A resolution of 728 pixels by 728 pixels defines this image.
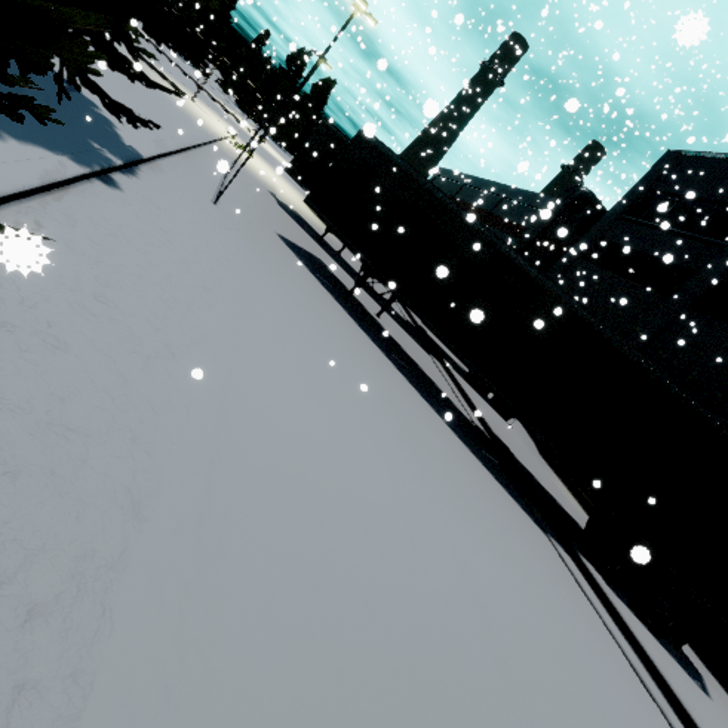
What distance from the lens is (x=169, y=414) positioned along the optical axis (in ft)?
14.0

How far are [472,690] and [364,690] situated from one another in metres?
1.50

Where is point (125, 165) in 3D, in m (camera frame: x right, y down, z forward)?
(-4.30, -3.58, 8.50)

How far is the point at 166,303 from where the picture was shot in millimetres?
5793

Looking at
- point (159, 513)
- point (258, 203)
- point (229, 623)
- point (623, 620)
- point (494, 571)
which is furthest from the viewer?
point (258, 203)

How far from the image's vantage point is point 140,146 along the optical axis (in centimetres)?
999

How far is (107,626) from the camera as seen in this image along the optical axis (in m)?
2.58

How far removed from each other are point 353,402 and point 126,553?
5.40 meters

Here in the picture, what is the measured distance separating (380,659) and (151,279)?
16.2 ft

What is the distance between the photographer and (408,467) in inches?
302

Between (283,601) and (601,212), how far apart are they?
103 ft

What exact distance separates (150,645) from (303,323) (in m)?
7.34

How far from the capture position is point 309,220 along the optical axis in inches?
984

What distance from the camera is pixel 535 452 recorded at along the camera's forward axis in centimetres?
2027

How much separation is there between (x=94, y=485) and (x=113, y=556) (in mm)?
510

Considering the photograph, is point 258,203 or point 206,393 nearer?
point 206,393

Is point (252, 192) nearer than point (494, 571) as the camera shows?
No

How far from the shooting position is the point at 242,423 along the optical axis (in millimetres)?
5130

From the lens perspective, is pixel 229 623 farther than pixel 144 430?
No

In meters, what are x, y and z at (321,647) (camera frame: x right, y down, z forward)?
(-0.32, 2.10, 3.55)

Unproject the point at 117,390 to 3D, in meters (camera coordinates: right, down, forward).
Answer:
(-2.05, 0.22, 3.96)

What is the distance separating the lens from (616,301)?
73.0 ft

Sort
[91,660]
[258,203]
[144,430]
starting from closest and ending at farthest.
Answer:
1. [91,660]
2. [144,430]
3. [258,203]
